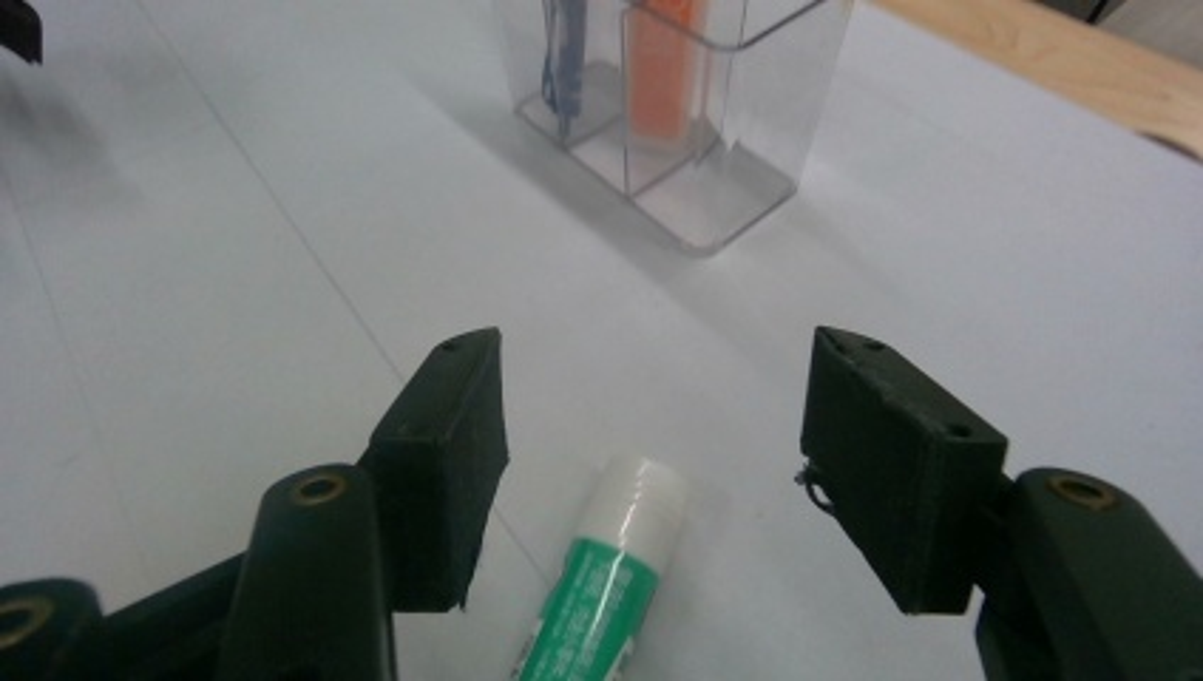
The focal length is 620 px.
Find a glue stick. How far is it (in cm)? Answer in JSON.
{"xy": [577, 648], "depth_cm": 14.2}
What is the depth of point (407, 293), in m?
0.233
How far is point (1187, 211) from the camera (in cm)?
23.5
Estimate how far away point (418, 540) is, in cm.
7.3
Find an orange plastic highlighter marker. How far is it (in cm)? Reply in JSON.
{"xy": [662, 49], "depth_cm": 17.8}
